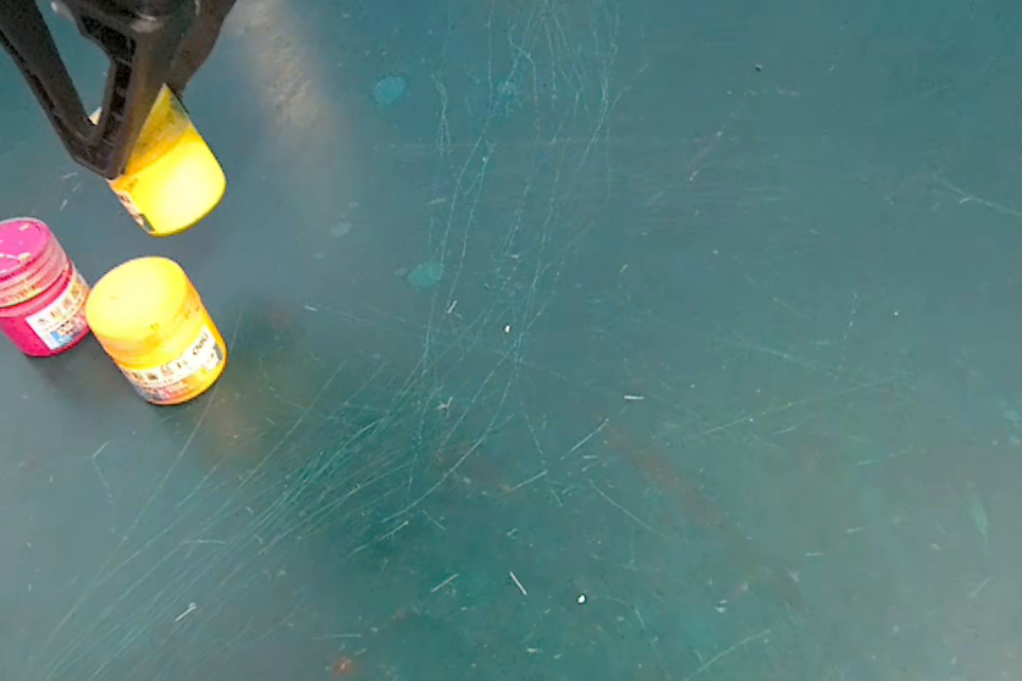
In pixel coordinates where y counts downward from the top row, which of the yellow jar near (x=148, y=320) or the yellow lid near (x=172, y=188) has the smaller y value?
The yellow lid.
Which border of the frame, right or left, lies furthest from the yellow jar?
Right.
